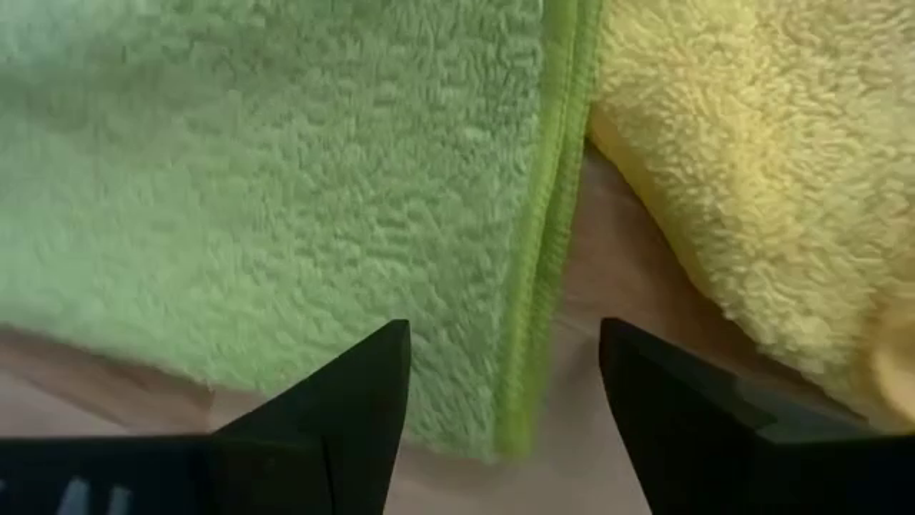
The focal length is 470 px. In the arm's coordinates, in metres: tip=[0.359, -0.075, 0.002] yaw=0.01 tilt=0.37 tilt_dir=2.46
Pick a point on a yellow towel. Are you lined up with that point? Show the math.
Yellow towel: at (754, 112)
Going straight down, the gripper lands at: (514, 333)
Gap right in the image ≈ 0.050 m
Gap up in the image ≈ 0.051 m
Image right, in the arm's axes = (cos(yaw), sin(yaw)) = (cos(0.01), sin(0.01)) = (1.000, 0.010)
Image up, in the arm's axes = (-sin(yaw), cos(yaw)) = (-0.010, 1.000)
Move = gap right · image right + gap up · image up = 0.050 · (1.000, 0.010) + 0.051 · (-0.010, 1.000) = (0.049, 0.051) m
New position = tip + move = (0.359, -0.075) + (0.049, 0.051) = (0.408, -0.024) m
Distance to move = √(0.049² + 0.051²) = 0.071 m
Lined up (within 0.02 m)? 0.071 ≥ 0.02, so no
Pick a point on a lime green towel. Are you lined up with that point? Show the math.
Lime green towel: at (290, 163)
Going straight down, the gripper lands at: (514, 333)
Gap right in the image ≈ -0.063 m
Gap up in the image ≈ 0.042 m
Image right, in the arm's axes = (cos(yaw), sin(yaw)) = (cos(0.01), sin(0.01)) = (1.000, 0.010)
Image up, in the arm's axes = (-sin(yaw), cos(yaw)) = (-0.010, 1.000)
Move = gap right · image right + gap up · image up = -0.063 · (1.000, 0.010) + 0.042 · (-0.010, 1.000) = (-0.063, 0.041) m
New position = tip + move = (0.359, -0.075) + (-0.063, 0.041) = (0.296, -0.034) m
Distance to move = √((-0.063)² + 0.041²) = 0.075 m
Lined up (within 0.02 m)? 0.075 ≥ 0.02, so no
